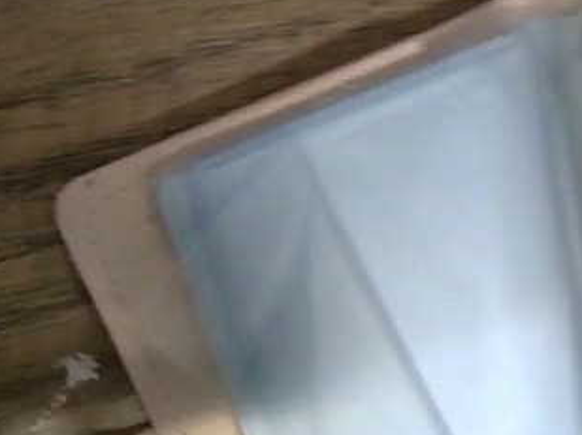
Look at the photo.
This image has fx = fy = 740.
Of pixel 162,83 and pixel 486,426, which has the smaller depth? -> pixel 162,83
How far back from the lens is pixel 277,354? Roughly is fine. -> 12 centimetres
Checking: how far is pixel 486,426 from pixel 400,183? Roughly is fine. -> 5 centimetres
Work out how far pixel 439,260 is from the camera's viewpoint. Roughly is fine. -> 12 centimetres
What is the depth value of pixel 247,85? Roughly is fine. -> 11 centimetres
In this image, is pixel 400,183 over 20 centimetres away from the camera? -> no
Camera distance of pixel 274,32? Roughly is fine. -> 11 centimetres
